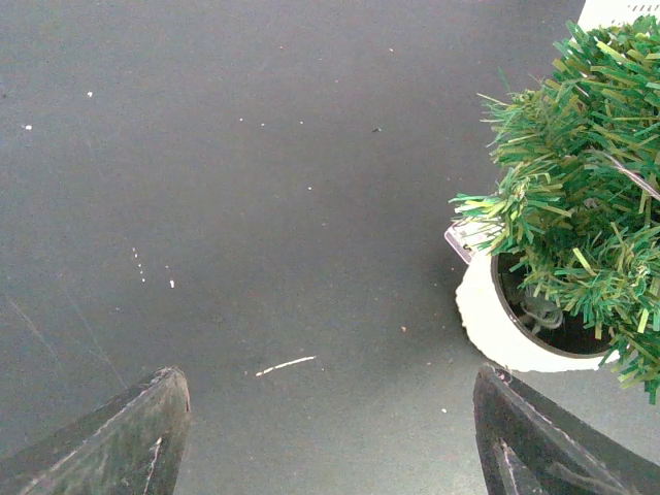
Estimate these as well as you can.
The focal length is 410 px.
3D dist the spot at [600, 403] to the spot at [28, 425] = 0.390 m
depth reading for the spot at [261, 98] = 0.387 m
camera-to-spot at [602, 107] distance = 0.167 m
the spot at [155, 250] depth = 0.305 m
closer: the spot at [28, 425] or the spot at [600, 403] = the spot at [28, 425]
